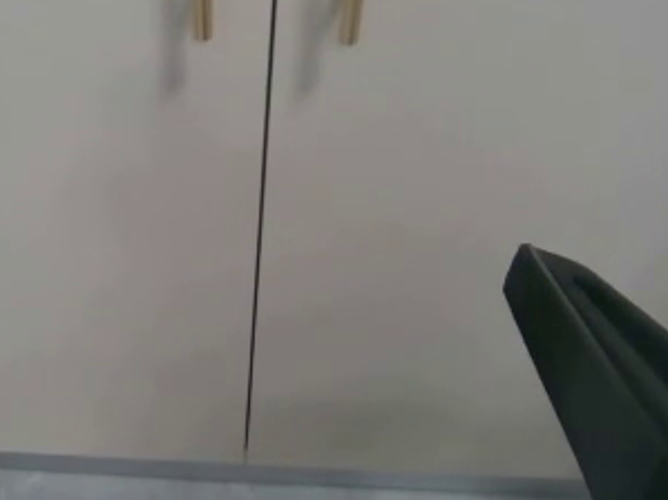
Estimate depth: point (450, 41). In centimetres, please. 44 centimetres
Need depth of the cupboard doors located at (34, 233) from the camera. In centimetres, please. 49 centimetres
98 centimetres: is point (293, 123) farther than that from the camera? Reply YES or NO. NO
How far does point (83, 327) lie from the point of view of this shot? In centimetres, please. 55 centimetres
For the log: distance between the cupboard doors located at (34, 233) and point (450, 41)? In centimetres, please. 30 centimetres
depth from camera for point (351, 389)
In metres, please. 0.63 metres
